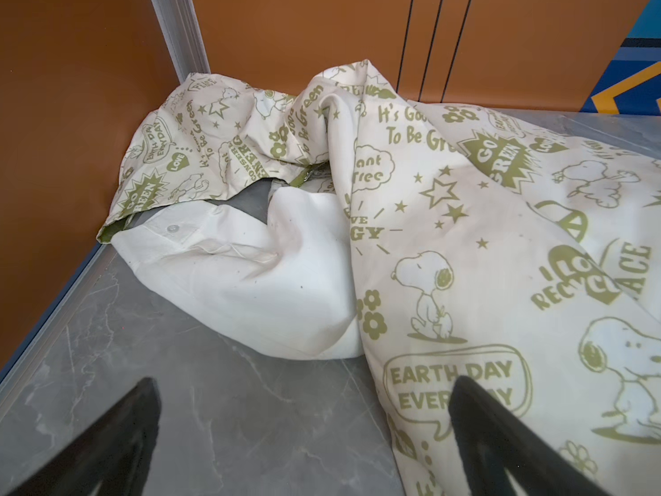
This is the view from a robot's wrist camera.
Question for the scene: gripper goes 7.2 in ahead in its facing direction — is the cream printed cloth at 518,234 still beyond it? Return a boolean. False
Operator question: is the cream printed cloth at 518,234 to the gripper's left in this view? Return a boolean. False
